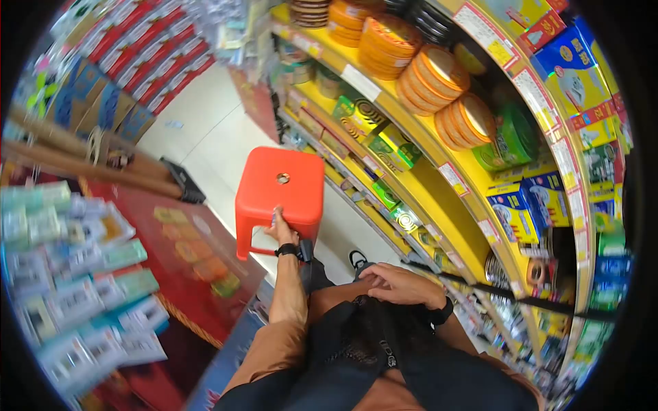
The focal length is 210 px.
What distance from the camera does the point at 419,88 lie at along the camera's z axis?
0.994ft

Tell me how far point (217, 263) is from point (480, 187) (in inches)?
38.05

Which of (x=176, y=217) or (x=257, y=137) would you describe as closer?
(x=176, y=217)

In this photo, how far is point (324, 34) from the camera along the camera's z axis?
35.9 centimetres

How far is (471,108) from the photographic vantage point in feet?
0.95

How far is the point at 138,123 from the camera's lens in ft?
3.35

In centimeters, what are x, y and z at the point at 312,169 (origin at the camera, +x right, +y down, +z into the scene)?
(-1.7, -11.4, 72.7)

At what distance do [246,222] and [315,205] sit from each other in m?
0.24

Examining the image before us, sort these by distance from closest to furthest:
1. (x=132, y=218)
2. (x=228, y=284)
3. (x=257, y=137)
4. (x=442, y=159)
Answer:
(x=442, y=159)
(x=132, y=218)
(x=228, y=284)
(x=257, y=137)

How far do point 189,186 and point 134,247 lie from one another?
2.688ft

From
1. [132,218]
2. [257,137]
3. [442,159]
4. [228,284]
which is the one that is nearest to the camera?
[442,159]

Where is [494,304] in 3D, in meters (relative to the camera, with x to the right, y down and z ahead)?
(0.818, 0.476, 0.622)

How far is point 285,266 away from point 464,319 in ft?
5.04

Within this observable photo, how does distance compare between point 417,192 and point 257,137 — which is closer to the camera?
point 417,192

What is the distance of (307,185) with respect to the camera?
698mm

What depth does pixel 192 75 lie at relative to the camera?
1218 mm

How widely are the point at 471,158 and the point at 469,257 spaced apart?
0.46 metres

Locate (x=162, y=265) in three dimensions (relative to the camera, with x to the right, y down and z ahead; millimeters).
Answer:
(-473, 197, 498)

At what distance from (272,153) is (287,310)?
0.53 meters

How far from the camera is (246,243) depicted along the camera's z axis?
797mm

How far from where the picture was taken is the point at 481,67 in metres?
0.35

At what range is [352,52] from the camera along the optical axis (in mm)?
366
